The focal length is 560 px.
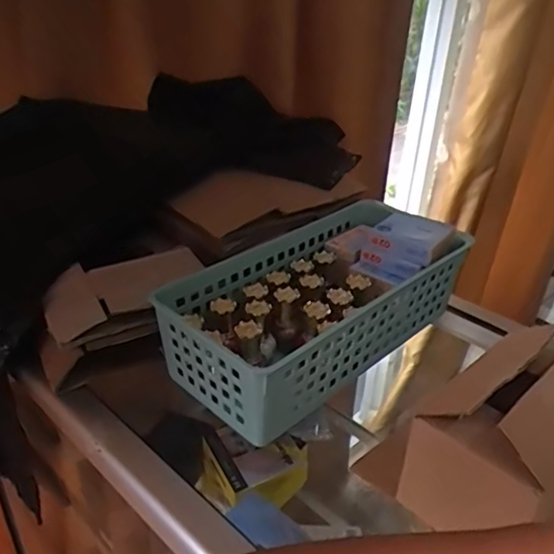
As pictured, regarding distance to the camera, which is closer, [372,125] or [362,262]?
[362,262]

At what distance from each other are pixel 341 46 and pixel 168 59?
0.235 meters

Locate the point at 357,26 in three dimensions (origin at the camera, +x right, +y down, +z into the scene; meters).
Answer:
(0.107, -0.334, 0.753)

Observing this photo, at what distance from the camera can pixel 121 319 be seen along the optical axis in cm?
47.5

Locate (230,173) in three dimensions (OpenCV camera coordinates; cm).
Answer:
(-5.2, -11.7, 63.9)

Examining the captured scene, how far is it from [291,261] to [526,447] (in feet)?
0.978

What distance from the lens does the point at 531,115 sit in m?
1.158

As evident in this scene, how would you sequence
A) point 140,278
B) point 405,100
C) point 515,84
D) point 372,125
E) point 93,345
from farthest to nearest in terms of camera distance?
point 405,100 → point 515,84 → point 372,125 → point 140,278 → point 93,345

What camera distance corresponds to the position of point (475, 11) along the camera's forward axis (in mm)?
1045

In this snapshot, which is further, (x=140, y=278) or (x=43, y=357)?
(x=140, y=278)

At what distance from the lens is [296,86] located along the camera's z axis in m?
0.749

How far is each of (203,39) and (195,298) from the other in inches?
14.51

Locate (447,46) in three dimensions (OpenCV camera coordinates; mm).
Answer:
(366, -496, 1213)

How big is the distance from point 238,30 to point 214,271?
1.285ft

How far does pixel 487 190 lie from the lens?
3.931 feet

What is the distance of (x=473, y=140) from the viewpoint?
3.761 ft

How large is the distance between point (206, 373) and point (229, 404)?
0.097 ft

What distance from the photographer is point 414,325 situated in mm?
535

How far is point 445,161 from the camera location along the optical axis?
124.3 cm

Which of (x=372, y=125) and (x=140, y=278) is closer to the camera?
(x=140, y=278)

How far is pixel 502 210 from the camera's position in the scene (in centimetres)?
128.5

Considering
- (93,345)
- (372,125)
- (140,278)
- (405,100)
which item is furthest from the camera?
(405,100)

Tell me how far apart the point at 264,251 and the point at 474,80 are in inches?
29.86
